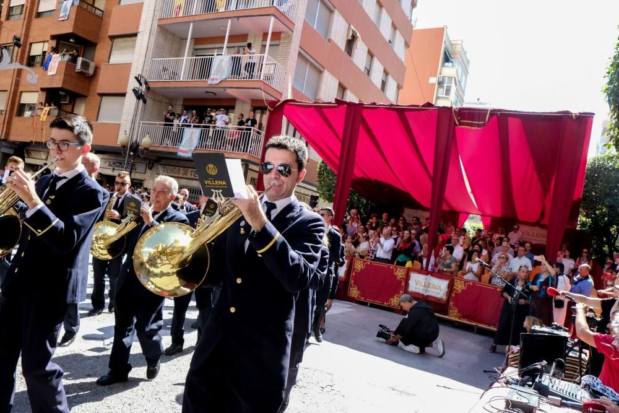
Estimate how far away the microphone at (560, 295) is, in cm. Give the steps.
Edges: (546, 291), (574, 299)
True size across the view ~ 32.8 cm
Apparent size = sqrt((574 - 546)**2 + (299 - 291)**2) = 29 px
Focal length ~ 470 px
Depth = focal length * true size / apparent size = 470 * 32.8 / 29 = 531.6 cm
